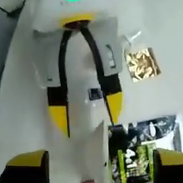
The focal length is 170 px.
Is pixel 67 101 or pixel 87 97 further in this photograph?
pixel 87 97

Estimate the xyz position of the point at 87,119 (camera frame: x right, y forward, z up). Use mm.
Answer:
(-7, 293, -49)

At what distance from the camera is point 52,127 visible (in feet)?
0.944

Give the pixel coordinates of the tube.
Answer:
(95, 153)

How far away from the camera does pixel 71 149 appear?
27.9cm

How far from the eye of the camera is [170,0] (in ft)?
1.241

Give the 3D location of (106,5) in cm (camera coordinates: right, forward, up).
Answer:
(1.0, 10.7, 6.1)

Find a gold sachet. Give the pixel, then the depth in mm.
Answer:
(140,64), 322 mm

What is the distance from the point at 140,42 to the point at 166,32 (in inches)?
3.07

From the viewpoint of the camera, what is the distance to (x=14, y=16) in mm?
359

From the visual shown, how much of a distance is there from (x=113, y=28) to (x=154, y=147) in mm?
223

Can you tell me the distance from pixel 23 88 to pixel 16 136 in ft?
0.299

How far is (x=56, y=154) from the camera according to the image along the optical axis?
10.86 inches

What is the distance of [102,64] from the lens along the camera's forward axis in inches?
7.16

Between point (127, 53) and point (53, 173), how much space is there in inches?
10.71

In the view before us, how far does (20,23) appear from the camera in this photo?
0.345m

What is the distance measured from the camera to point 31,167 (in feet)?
0.262

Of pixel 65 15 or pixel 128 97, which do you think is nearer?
pixel 65 15
